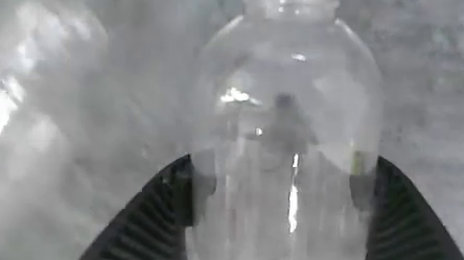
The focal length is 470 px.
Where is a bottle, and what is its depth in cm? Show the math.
Location: (288, 101)
Opposite edges: (193, 139), (378, 146)
Size in the image = sqrt((378 - 193)^2 + (146 - 139)^2) = 185 px
Physical size ≈ 4.7 cm
Depth = focal length * physical size / size in the image = 470 * 4.7 / 185 = 11.9 cm
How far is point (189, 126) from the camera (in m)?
0.120
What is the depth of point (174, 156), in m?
0.124
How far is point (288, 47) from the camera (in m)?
0.111
